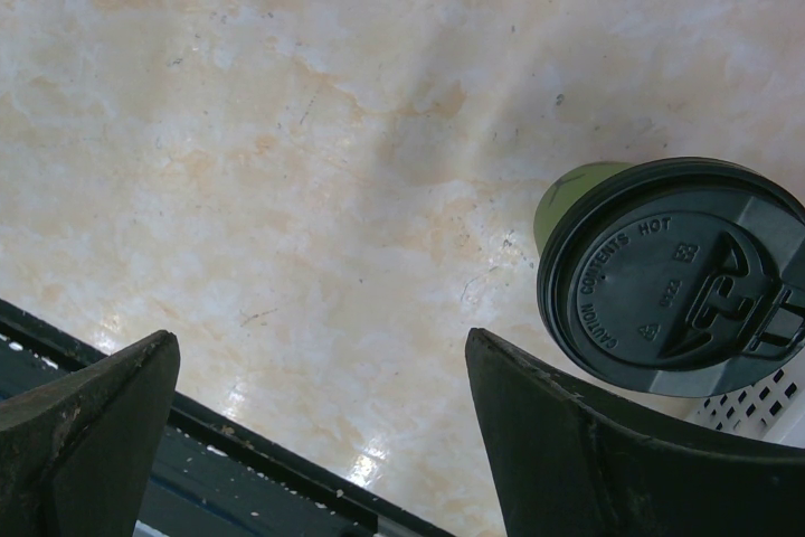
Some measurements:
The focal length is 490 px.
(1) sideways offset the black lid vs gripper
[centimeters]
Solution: 12.2 centimetres to the right
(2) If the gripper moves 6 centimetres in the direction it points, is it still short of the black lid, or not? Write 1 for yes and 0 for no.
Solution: 0
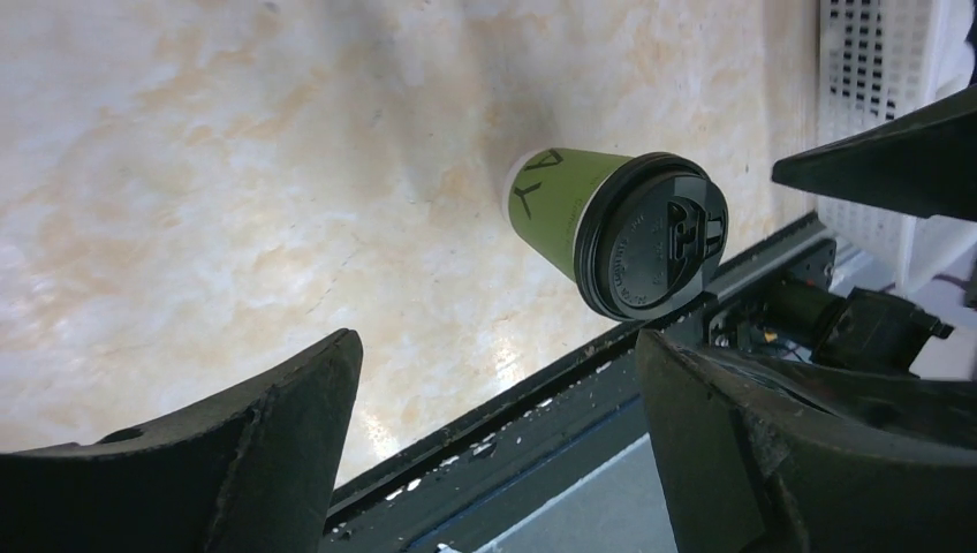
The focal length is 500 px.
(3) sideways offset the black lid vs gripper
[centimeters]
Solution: 7.7 centimetres to the right
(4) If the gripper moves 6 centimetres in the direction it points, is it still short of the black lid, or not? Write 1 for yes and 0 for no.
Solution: 1
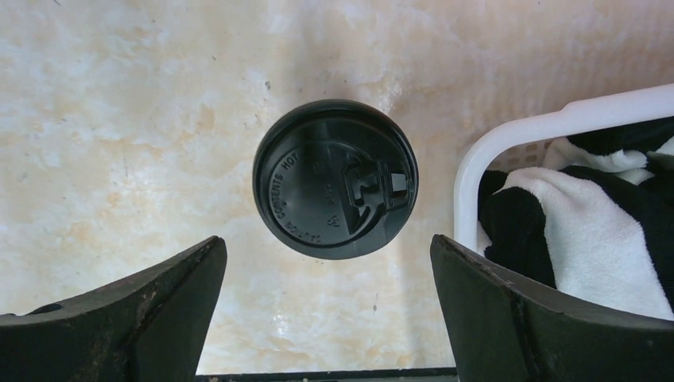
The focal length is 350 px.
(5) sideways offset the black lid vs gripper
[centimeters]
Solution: 0.3 centimetres to the right
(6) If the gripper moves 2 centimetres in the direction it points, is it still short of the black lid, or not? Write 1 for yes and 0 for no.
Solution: 1
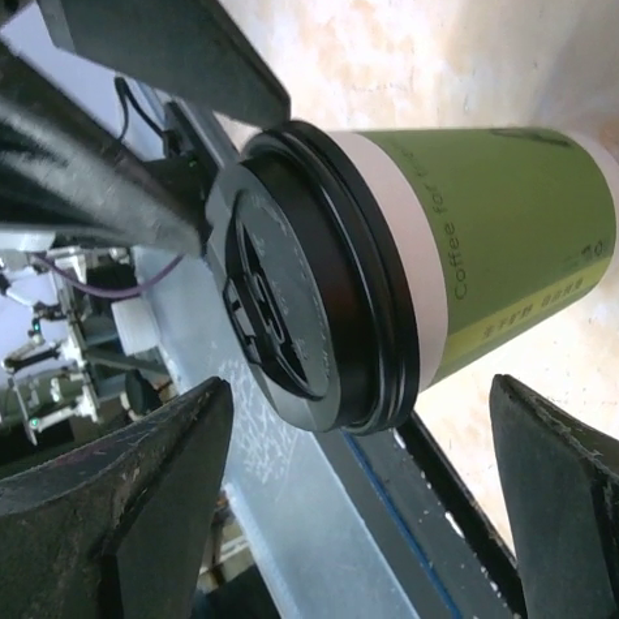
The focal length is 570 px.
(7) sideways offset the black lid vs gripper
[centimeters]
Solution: 0.9 centimetres to the left
